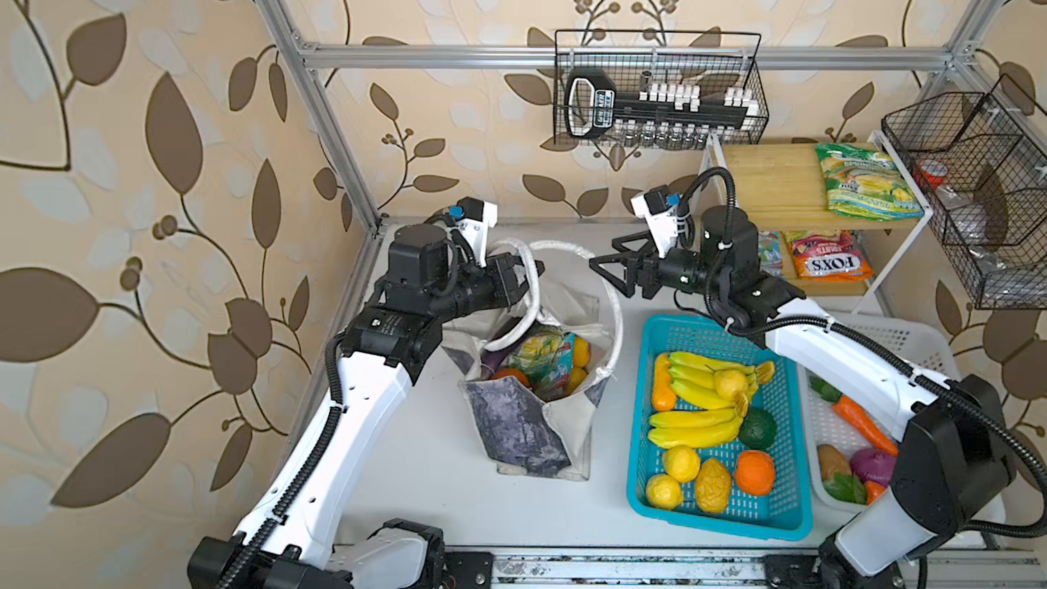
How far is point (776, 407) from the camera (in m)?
0.873
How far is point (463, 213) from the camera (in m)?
0.648
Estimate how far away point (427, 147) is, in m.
1.106
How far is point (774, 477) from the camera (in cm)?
80.6
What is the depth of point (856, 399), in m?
0.521
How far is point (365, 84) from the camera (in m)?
0.999
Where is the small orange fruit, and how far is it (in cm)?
(664, 397), 89.8 cm
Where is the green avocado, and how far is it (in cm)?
(759, 428), 84.2 cm
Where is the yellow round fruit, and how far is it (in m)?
(663, 493), 0.789 m
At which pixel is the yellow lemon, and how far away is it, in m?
(683, 463), 0.819 m
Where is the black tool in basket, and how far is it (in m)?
(593, 107), 0.853 m
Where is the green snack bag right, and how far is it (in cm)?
(860, 181), 77.4 cm
